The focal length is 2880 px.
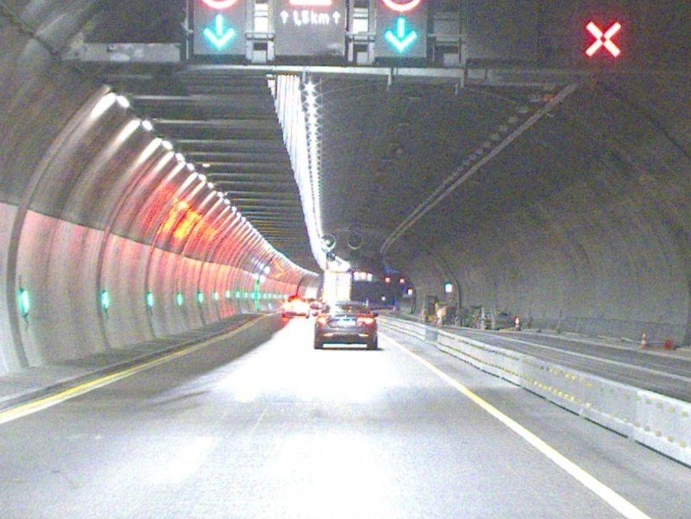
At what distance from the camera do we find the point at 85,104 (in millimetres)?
50778

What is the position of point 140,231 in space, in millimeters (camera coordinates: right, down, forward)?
(-5392, -726, 75846)

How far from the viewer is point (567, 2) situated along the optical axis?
150ft

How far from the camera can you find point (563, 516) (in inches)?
794

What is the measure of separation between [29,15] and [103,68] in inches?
391

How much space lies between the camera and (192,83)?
2099 inches

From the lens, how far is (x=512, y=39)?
45417 millimetres

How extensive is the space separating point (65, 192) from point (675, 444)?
2816cm

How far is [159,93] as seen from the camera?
56680 millimetres

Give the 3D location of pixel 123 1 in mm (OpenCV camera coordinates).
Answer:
(-3379, -3900, 44007)

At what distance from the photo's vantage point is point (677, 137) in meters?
76.8

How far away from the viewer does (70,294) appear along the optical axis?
60255mm

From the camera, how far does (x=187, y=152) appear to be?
7500 cm

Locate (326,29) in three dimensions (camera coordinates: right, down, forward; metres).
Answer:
(-0.29, -3.58, 45.42)

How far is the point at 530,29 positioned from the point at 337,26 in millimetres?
3046
